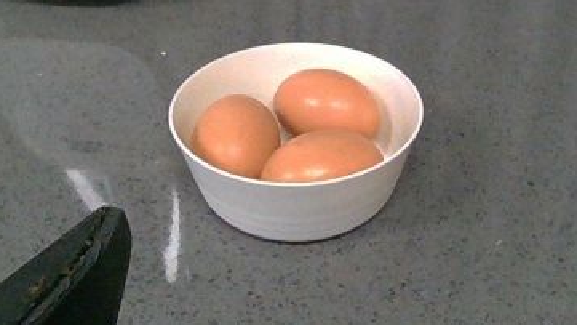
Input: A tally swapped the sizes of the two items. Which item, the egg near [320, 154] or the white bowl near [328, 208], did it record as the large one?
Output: the egg
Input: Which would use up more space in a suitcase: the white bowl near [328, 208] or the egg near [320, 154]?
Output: the white bowl
